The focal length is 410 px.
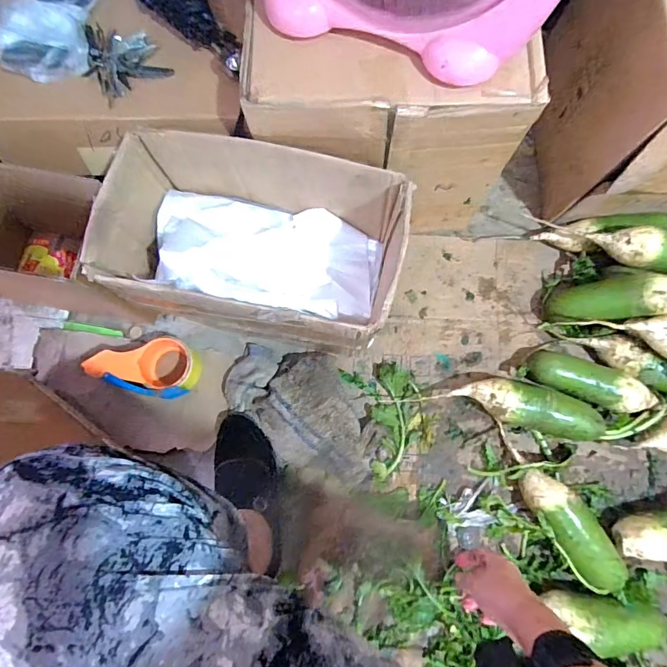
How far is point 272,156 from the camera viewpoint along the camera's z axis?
1.641 ft

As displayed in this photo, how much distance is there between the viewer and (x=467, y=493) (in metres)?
0.628

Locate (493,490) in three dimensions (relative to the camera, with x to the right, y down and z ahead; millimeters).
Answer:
(243, 239, 631)

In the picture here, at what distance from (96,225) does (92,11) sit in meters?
0.304

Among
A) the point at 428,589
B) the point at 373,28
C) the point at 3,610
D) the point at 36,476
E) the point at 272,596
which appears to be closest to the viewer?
the point at 3,610

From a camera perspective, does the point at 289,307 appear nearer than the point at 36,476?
No

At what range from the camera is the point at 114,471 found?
0.278 meters

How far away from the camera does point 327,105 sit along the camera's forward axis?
0.442 m

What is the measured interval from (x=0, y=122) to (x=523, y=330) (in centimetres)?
80.8

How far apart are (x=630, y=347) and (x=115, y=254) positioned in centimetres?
74.0

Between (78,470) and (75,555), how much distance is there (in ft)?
0.175

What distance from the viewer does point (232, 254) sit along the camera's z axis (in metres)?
0.518

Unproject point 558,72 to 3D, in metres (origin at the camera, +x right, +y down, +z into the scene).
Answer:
(0.361, -0.419, 0.664)

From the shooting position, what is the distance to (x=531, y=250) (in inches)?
28.77

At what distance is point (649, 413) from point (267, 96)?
2.203 ft

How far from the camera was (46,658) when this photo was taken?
22.8 cm

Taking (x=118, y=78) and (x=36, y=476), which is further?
(x=118, y=78)

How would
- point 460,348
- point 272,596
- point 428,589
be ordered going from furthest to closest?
point 460,348 > point 428,589 > point 272,596

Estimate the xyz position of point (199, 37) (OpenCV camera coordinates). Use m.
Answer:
(-0.170, -0.375, 0.525)

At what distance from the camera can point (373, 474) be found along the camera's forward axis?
62.3 cm

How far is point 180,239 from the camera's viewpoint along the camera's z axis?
0.499 metres

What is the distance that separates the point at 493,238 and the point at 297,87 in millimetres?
429
